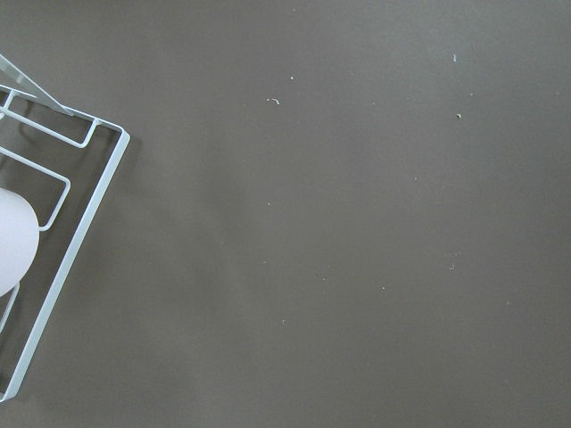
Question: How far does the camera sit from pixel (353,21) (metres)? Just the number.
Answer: 0.378

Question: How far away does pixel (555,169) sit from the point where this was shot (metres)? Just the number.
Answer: 0.353

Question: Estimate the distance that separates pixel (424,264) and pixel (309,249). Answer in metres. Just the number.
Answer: 0.094

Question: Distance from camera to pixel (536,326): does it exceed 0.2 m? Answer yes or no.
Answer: yes

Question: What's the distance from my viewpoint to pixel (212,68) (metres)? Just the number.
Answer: 0.369

